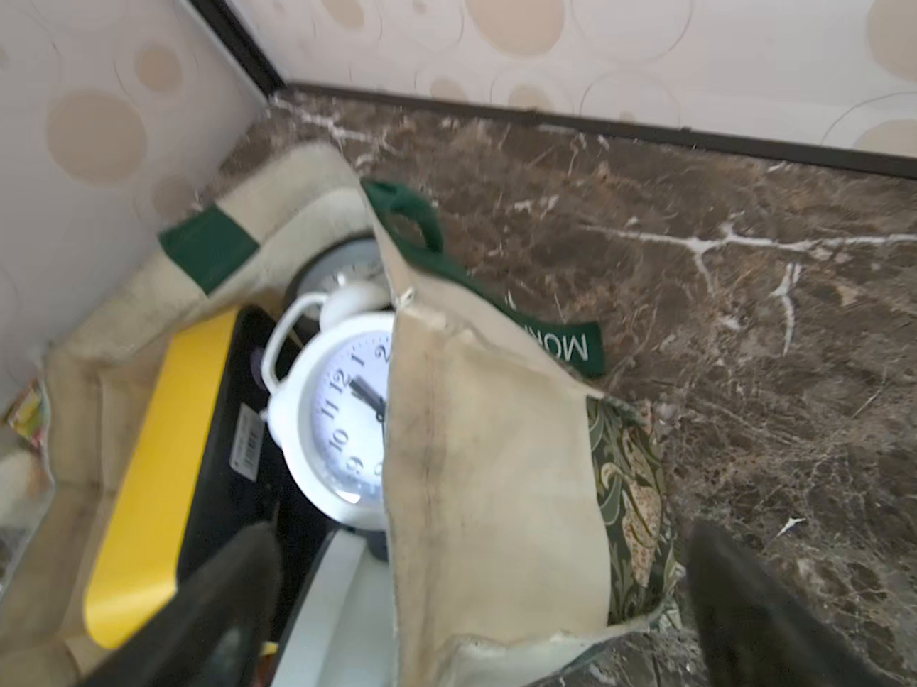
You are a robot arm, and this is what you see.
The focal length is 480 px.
[INFO] fingertips to the white twin-bell alarm clock: 136 millimeters
